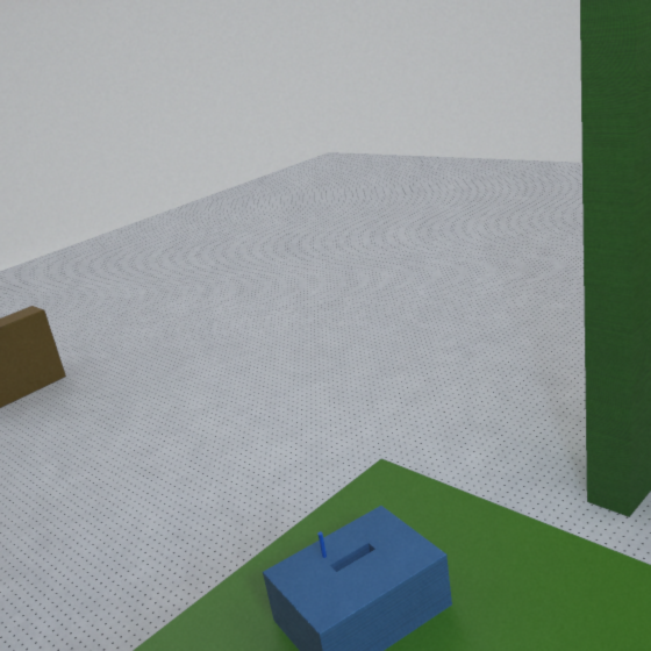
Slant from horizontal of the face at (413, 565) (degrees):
1
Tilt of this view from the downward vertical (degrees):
66
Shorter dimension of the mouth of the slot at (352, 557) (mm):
12
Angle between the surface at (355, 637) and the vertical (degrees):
0
